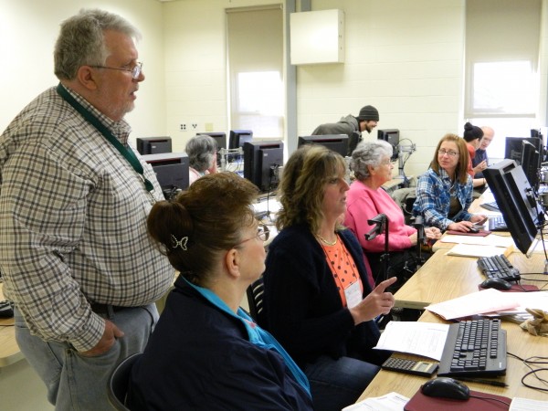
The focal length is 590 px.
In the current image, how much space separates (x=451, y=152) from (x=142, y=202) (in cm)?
292

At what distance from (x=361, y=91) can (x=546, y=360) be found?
6.57 metres

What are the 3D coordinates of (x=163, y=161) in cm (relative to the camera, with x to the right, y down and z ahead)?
(-62, -25, 330)

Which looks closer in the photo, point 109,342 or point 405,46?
point 109,342

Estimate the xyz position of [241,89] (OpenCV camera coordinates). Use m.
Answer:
(-0.47, -1.69, 8.69)

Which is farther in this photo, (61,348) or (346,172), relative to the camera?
(346,172)

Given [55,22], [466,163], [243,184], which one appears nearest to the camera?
[243,184]

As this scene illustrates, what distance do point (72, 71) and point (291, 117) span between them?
665cm

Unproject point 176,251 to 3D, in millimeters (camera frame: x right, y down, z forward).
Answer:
(-208, 98, 1268)

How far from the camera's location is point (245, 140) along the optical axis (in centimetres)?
684

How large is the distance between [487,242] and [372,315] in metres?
1.57

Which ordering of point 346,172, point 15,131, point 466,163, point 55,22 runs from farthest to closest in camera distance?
point 55,22 → point 466,163 → point 346,172 → point 15,131

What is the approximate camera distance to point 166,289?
1.85m

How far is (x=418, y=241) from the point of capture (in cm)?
333

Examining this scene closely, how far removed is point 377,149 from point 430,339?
185cm

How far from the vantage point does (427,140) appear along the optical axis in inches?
302

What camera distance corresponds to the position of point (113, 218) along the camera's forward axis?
165cm

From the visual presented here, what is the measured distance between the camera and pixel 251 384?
1.13 metres

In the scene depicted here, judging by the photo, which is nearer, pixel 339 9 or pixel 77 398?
pixel 77 398

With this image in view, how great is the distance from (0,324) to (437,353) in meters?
1.55

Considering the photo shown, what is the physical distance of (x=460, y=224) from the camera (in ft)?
12.1

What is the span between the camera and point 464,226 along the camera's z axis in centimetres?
368

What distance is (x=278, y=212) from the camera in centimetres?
231
